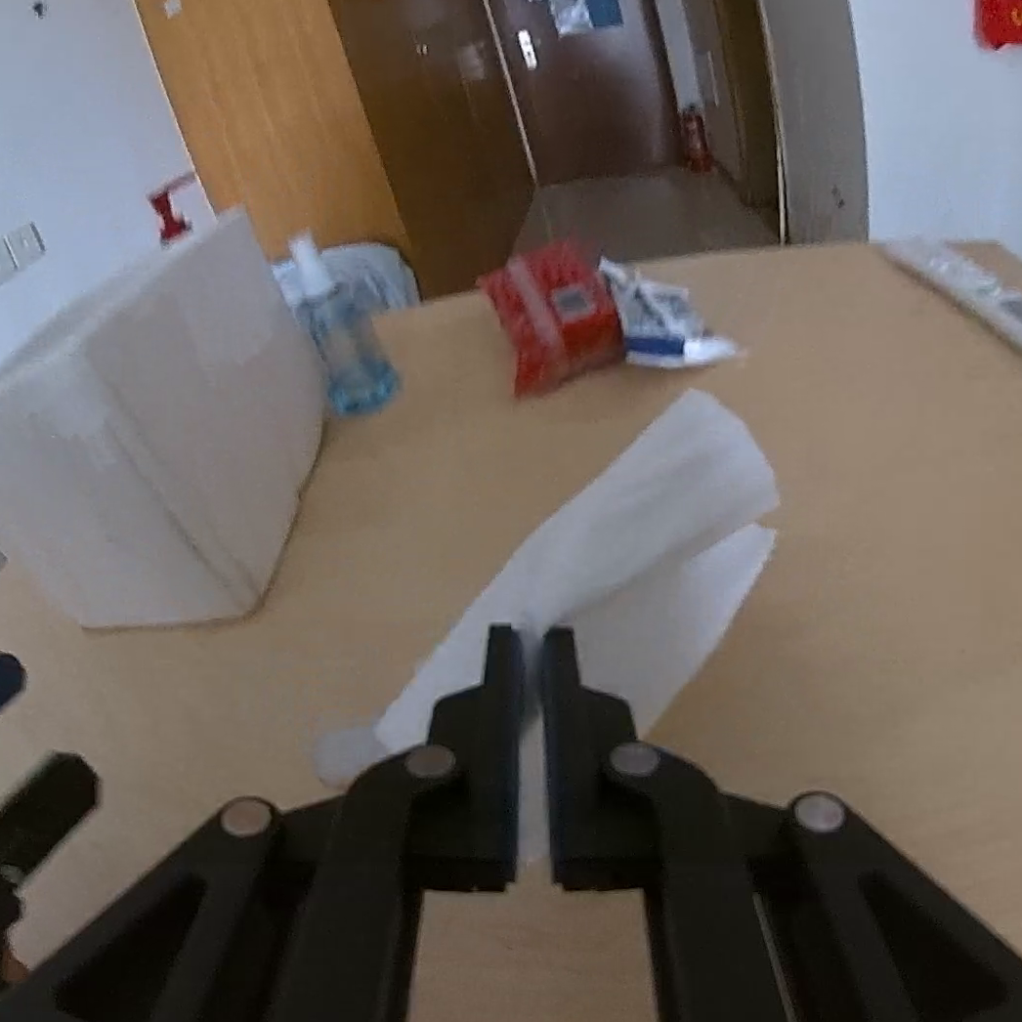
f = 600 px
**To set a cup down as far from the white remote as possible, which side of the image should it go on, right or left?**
Left

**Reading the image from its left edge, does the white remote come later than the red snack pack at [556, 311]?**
Yes

